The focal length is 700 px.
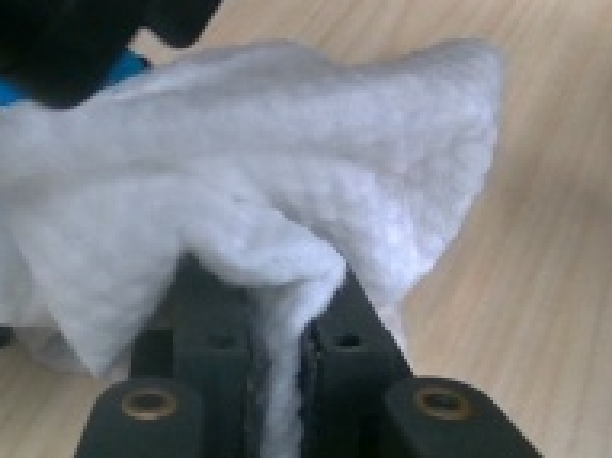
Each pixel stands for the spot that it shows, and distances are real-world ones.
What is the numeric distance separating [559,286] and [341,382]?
81mm

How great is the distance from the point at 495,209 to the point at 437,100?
5.5 centimetres

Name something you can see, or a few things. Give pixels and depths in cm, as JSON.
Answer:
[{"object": "crumpled white wipe", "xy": [197, 187], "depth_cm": 8.0}]

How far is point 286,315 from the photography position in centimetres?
8.0

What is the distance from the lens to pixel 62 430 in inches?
3.85

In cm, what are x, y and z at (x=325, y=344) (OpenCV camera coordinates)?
(0.2, 1.2, 7.2)

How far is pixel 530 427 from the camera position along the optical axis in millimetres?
122

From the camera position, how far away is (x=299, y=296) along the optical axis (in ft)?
0.266

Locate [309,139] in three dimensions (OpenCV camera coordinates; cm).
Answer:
(0.0, -1.1, 8.8)

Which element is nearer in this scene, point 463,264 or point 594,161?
point 463,264

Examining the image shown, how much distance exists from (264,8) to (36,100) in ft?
0.408

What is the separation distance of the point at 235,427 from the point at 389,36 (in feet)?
0.393

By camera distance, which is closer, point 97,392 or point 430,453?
point 430,453

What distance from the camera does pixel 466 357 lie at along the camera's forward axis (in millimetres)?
126

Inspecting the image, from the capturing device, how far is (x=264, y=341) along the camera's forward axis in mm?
80

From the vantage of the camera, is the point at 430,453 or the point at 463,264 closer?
the point at 430,453

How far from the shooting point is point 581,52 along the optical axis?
18.4 cm

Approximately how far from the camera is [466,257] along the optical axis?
13.8 cm
